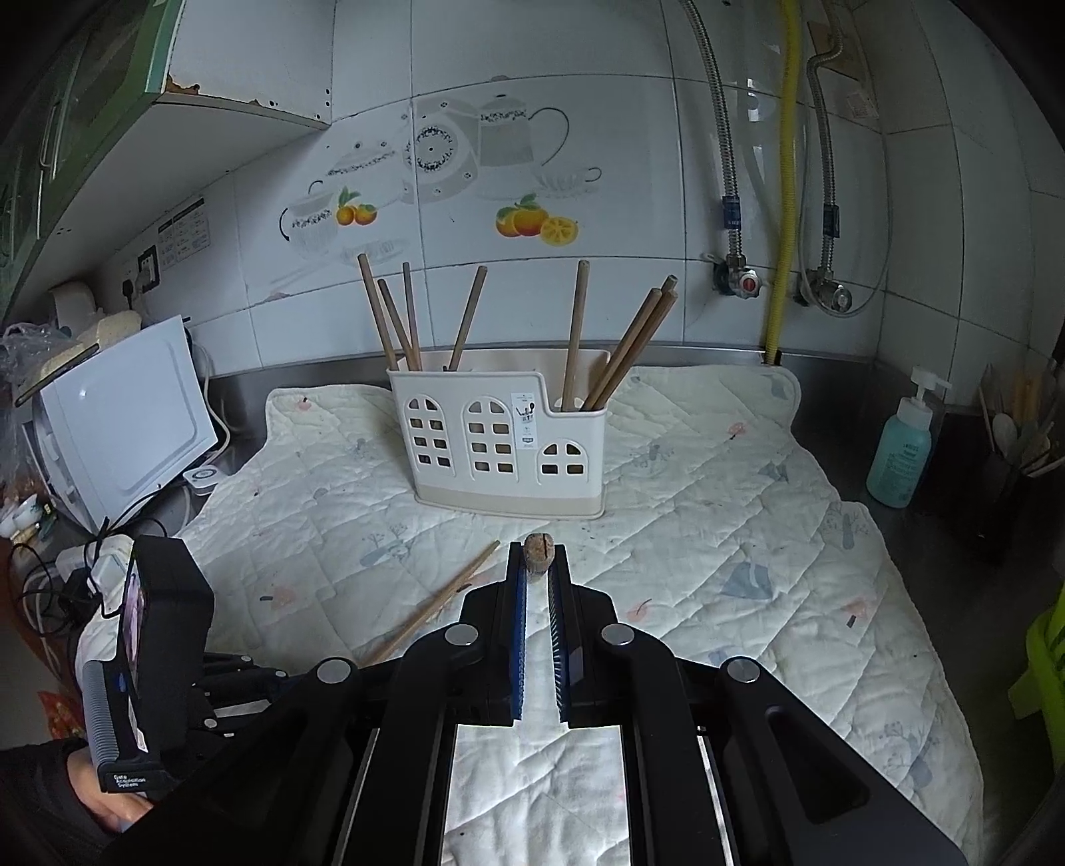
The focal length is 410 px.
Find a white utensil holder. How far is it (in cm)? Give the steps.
Location: (482, 452)
Edge pixels: (497, 349), (497, 514)
Size in the image = 514 - 349 = 165 px
True size ≈ 15.7 cm
Distance = focal length × true size / size in the image = 410 × 15.7 / 165 = 39.0 cm
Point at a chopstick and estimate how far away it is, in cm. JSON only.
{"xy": [464, 335], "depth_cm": 30.8}
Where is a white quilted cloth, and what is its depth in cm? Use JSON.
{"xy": [726, 545], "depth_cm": 32.2}
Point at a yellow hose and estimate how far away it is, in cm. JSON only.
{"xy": [789, 188], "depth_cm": 32.9}
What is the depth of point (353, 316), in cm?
52.6
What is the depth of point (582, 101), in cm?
35.4
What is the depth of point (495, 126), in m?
0.382
